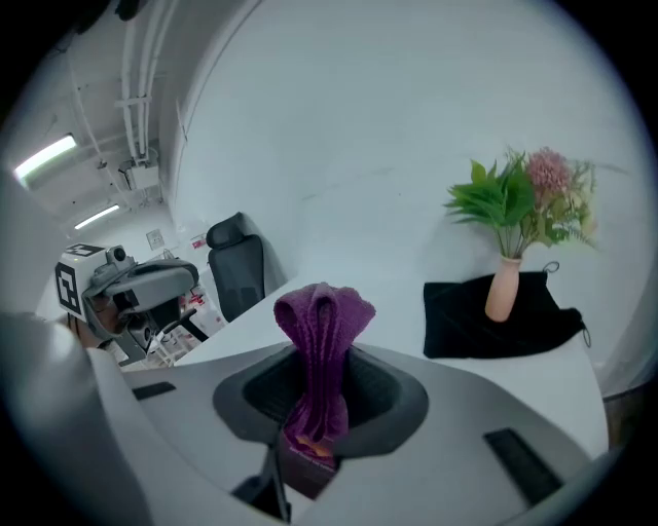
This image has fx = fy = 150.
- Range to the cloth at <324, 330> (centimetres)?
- It's 8.3 cm away.
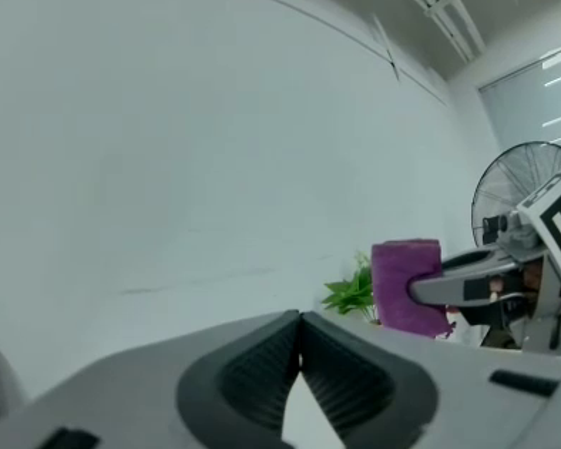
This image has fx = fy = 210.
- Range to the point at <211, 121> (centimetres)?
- It's 49.9 cm away.
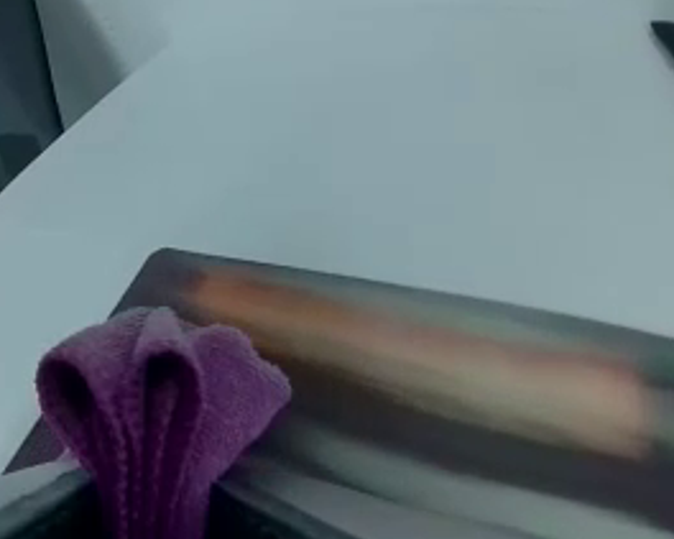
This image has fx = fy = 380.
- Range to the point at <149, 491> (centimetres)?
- It's 7.6 cm away.
